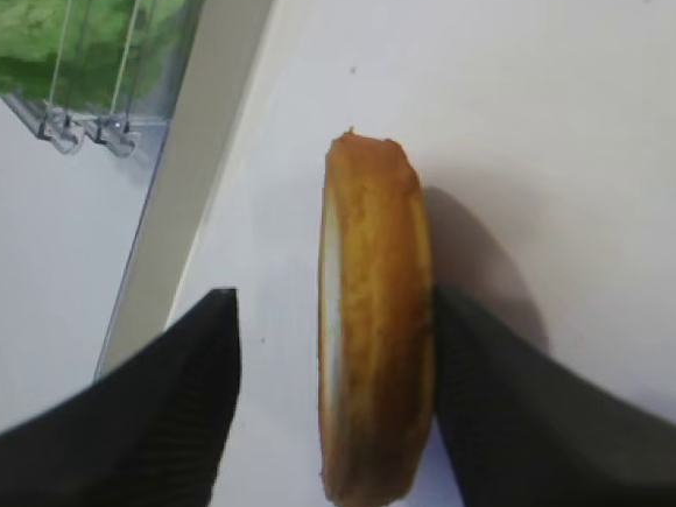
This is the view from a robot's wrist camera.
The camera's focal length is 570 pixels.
The distance from the surface at (209,421) to the surface at (265,324) is 134 millimeters.
The z-distance from the camera to the surface at (535,164) is 157 millimeters.
The actual distance between the surface at (219,415) and the surface at (129,325) is close to 187 millimeters.
The surface at (209,421) is at a depth of 101 millimeters.
Between the surface at (219,415) and the surface at (265,324), the more distant from the lens is the surface at (265,324).
Weighing the surface at (339,239) against the surface at (129,325) for camera distance, the nearer is the surface at (339,239).
